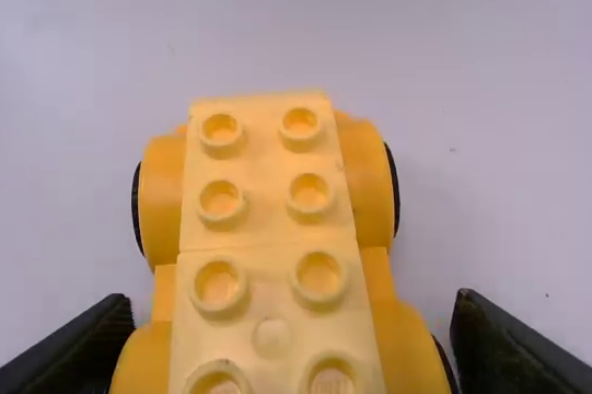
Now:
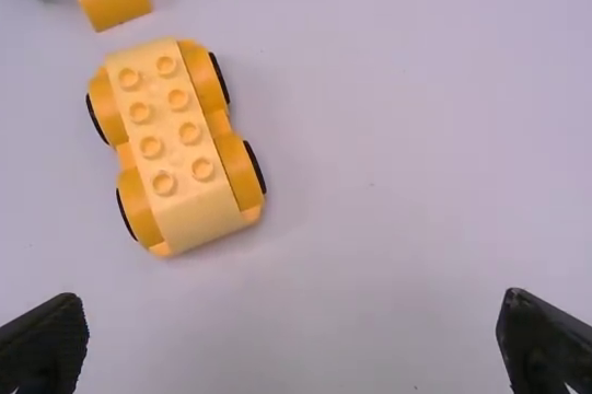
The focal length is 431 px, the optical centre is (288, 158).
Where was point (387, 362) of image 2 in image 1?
out of view
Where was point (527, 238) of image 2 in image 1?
out of view
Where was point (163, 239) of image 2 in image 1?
out of view
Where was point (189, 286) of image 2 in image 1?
out of view
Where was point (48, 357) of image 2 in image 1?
on the gripper
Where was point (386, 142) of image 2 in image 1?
out of view
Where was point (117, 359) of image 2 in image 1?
out of view
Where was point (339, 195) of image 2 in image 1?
out of view
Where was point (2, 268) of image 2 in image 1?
out of view
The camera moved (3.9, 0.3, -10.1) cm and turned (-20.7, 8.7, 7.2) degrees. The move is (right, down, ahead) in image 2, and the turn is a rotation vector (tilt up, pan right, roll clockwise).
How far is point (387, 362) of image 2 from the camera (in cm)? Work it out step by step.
In image 1: out of view, so can't triangulate
Depth by eye ≈ 19.2 cm
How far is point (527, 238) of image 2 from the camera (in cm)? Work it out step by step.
In image 1: out of view, so can't triangulate
Depth by eye ≈ 21.2 cm
